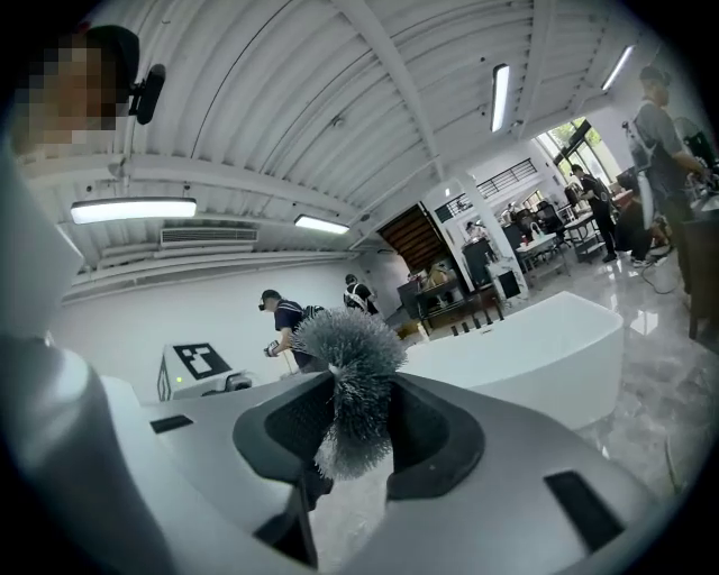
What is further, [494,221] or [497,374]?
[494,221]

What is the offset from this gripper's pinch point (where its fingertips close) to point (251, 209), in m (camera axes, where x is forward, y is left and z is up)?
(1.758, 1.403, 1.061)

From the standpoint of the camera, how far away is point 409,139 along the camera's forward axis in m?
1.826

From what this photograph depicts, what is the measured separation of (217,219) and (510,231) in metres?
4.527

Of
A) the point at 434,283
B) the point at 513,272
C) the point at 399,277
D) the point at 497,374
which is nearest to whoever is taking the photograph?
the point at 497,374

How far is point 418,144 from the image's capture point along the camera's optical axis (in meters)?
1.951

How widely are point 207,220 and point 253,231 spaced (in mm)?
630

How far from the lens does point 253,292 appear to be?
250.0cm

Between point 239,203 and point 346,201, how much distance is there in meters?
1.658

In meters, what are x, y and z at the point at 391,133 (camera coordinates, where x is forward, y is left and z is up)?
(1.642, -0.384, 1.893)

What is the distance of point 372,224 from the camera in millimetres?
3496

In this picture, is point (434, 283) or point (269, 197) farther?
point (434, 283)

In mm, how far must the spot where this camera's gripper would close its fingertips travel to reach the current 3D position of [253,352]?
2757

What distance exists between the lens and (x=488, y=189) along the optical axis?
4843 mm

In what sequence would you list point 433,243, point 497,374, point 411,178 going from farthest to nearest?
point 433,243, point 411,178, point 497,374

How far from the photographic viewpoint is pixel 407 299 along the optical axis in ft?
12.037

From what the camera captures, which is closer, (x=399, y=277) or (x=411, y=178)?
(x=411, y=178)

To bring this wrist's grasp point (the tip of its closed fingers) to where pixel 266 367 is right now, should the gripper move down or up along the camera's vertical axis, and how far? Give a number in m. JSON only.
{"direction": "down", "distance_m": 1.163}

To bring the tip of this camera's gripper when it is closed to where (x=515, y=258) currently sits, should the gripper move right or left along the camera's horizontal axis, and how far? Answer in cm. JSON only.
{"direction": "right", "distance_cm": 251.1}

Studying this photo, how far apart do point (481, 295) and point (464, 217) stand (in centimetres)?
210.6

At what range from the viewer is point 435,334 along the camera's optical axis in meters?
2.981

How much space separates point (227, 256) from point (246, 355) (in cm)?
143.2

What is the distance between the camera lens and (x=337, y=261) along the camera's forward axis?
419.3cm

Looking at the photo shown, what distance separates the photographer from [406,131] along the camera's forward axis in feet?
5.502

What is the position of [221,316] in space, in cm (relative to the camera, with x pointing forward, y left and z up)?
(202.3, 197.9, -41.5)

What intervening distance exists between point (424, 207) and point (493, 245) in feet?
5.633

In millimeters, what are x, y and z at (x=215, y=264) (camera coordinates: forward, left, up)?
(1926, 2011, 316)
